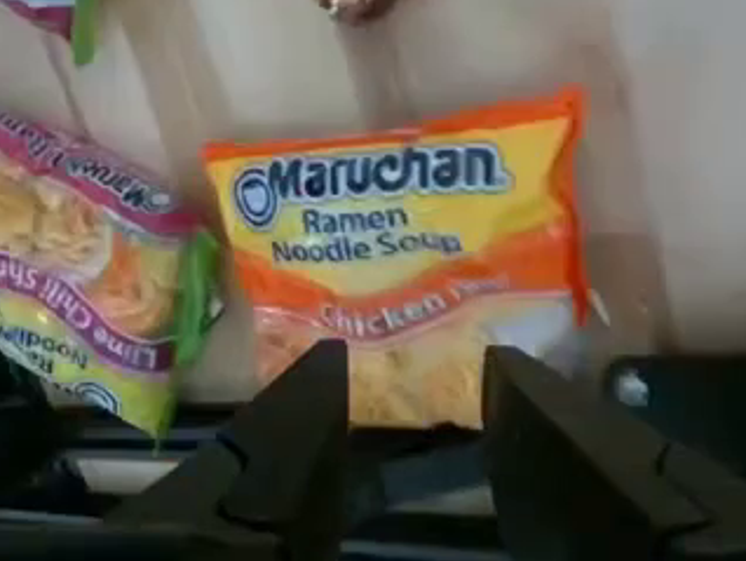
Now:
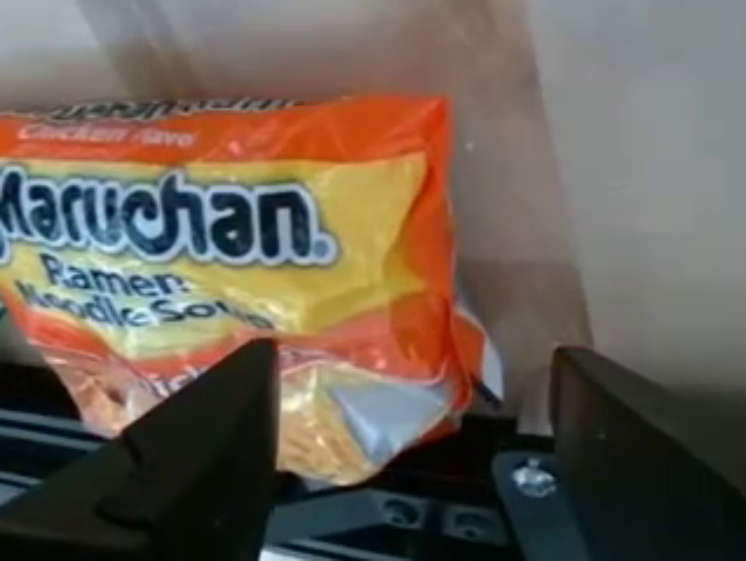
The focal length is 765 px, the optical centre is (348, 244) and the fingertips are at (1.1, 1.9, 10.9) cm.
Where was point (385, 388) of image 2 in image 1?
[532, 304]
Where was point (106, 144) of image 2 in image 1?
[361, 139]
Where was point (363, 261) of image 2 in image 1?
[528, 187]
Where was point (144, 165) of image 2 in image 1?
[388, 144]
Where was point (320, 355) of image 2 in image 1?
[483, 285]
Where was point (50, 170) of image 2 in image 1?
[322, 154]
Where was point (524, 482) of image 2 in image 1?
[629, 388]
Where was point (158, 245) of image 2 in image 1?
[396, 185]
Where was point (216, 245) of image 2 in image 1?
[435, 181]
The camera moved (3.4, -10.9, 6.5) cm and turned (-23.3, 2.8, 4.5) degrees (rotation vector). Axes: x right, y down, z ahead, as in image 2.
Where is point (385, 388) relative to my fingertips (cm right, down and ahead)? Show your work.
Match in image 1: (532, 304)
Lens distortion: small
With the camera's turn undone = (532, 304) rotated by (23.3, -2.8, -4.5) degrees = (493, -30)
Disparity in y = -30 − 388 = -418 px
Pixels from centre = -30 − 244 = -274 px
Depth = (focal length × move down − pixels from centre × move ahead) / disparity = (765 × (-10.9) − (-274) × 6.5) / (-418) = (-8338.5 − (-1781)) / (-418) = -6557.5 / (-418) = 15.7 cm
Right of the camera = (x − centre x) × depth / focal length = (385 − 348) × 15.7 / 765 = 0.8 cm
Down from the camera = (y − centre y) × depth / focal length = (388 − 244) × 15.7 / 765 = 3.0 cm
From the fingertips = (right, down, depth) − fingertips = (0.8, 3.0, 15.7) − (1.1, 1.9, 10.9) = (-0.3, 1.1, 4.8) cm
Between the fingers? no
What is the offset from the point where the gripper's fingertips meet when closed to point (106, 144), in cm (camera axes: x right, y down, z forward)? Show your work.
Match in image 1: (361, 139)
Lens distortion: small
With the camera's turn undone = (361, 139) rotated by (23.3, -2.8, -4.5) degrees = (299, -217)
Disparity in y = -217 − 144 = -361 px
Pixels from centre = -217 − 244 = -461 px
Depth = (focal length × move down − pixels from centre × move ahead) / disparity = (765 × (-10.9) − (-461) × 6.5) / (-361) = (-8338.5 − (-2996.5)) / (-361) = -5342 / (-361) = 14.8 cm
Right of the camera = (x − centre x) × depth / focal length = (106 − 348) × 14.8 / 765 = -4.7 cm
Down from the camera = (y − centre y) × depth / focal length = (144 − 244) × 14.8 / 765 = -1.9 cm
From the fingertips = (right, down, depth) − fingertips = (-4.7, -1.9, 14.8) − (1.1, 1.9, 10.9) = (-5.8, -3.8, 3.9) cm
Between the fingers? no
